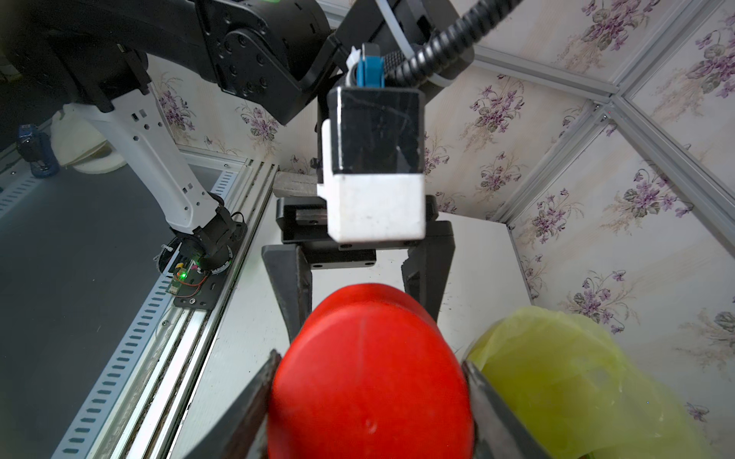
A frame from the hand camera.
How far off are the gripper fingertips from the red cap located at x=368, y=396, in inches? around 1.0 in
